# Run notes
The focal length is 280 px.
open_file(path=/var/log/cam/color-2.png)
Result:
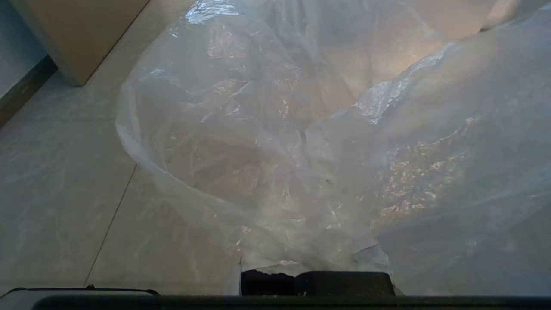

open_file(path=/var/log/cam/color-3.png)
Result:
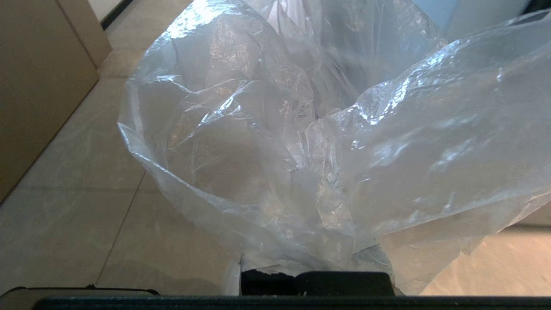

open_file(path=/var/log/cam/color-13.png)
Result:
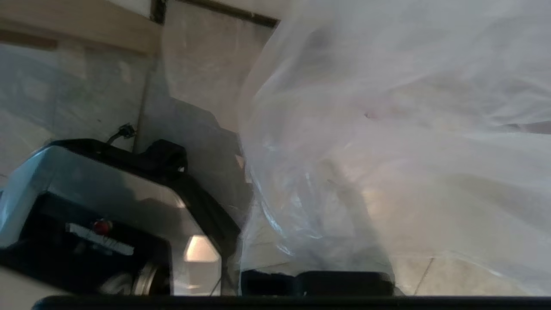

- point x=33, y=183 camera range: 19.5 inches
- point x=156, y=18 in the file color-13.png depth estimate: 24.8 inches
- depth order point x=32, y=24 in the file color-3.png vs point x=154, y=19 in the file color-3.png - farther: point x=154, y=19 in the file color-3.png
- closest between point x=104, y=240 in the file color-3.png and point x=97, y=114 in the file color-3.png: point x=104, y=240 in the file color-3.png
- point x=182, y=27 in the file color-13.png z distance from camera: 25.4 inches
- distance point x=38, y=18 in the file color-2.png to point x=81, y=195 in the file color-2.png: 27.4 inches
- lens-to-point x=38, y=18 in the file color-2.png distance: 39.4 inches
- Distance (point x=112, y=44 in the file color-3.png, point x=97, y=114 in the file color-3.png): 23.3 inches
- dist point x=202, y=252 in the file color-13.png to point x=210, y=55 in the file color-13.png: 17.1 inches
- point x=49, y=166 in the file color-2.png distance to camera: 35.8 inches
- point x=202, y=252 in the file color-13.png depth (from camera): 19.2 inches
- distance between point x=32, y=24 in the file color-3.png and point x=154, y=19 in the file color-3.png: 33.0 inches
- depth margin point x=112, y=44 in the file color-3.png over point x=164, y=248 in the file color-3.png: 29.6 inches
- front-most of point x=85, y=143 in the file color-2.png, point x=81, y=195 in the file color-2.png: point x=81, y=195 in the file color-2.png
